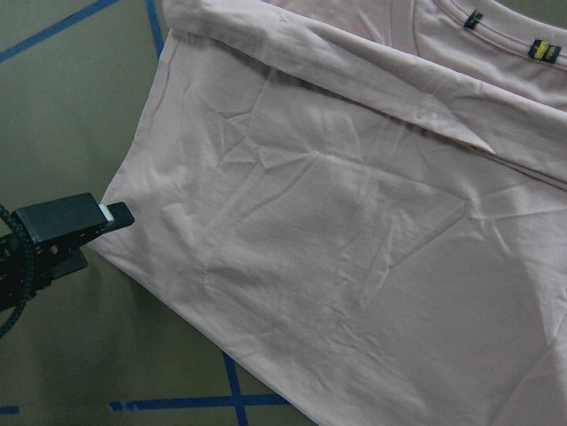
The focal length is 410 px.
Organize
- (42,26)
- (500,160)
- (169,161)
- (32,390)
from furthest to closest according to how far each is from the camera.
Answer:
(32,390), (42,26), (169,161), (500,160)

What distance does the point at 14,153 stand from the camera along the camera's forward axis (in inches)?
17.79

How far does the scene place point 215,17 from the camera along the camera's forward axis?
0.353 metres

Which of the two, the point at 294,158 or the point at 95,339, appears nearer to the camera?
the point at 294,158

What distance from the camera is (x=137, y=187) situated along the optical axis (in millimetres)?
396

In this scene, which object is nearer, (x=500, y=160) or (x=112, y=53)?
(x=500, y=160)

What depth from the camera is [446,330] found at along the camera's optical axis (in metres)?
0.310

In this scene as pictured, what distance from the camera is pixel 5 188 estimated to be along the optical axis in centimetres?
46.1

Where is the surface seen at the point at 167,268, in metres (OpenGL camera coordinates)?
(-0.111, -0.054, -0.391)

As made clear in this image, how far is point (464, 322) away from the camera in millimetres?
305

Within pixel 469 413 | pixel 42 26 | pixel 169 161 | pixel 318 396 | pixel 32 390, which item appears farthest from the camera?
pixel 32 390

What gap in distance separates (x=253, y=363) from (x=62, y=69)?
13.72 inches

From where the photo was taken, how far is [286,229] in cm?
34.8

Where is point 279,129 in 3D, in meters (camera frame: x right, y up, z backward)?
(-0.004, 0.069, -0.343)

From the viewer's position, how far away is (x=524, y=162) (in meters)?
0.283

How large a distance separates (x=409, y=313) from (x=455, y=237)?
6.9cm

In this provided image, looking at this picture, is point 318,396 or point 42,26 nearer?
point 318,396

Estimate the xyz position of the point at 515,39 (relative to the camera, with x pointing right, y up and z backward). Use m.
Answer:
(0.158, 0.118, -0.280)

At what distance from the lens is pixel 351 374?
0.339 meters

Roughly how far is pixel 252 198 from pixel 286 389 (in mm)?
170

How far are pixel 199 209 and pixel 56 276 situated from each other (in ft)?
0.414

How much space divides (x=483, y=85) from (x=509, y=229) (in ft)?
0.338

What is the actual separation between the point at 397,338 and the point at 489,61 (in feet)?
0.707
